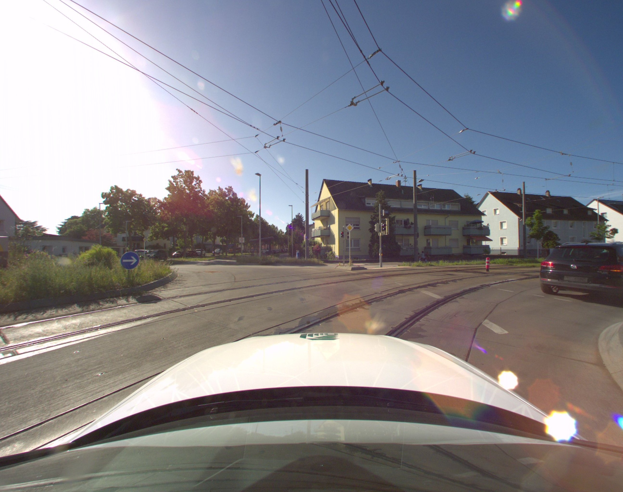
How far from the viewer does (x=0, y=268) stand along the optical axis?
22.5 ft

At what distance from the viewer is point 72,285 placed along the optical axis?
644 cm

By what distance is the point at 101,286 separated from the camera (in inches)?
276

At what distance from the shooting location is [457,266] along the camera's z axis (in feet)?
55.6

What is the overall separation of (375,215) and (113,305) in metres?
25.3

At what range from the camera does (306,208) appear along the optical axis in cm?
2527

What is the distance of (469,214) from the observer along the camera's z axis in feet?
116

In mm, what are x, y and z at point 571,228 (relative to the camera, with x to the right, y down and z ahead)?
(46116, -2883, 42055)

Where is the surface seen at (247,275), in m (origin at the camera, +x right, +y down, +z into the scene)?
(-3.32, 1.50, 11.37)

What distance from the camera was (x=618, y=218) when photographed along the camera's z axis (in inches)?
1895

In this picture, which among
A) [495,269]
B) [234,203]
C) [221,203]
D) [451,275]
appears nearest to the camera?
[451,275]

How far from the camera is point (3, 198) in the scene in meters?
29.3

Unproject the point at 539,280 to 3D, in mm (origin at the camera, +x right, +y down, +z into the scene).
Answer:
(6694, 1055, 6976)

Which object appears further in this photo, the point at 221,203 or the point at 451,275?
the point at 221,203

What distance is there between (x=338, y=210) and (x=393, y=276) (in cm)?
1935

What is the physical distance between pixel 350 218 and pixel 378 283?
2182cm

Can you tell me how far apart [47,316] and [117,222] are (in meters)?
37.7

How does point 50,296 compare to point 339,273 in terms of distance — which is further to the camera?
point 339,273

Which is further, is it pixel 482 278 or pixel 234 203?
pixel 234 203

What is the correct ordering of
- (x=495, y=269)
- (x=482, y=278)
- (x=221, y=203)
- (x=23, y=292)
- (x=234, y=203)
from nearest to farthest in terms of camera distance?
(x=23, y=292) → (x=482, y=278) → (x=495, y=269) → (x=221, y=203) → (x=234, y=203)

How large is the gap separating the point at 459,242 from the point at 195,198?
133 feet

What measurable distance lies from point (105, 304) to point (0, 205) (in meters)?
41.6

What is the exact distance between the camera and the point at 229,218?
41.5m
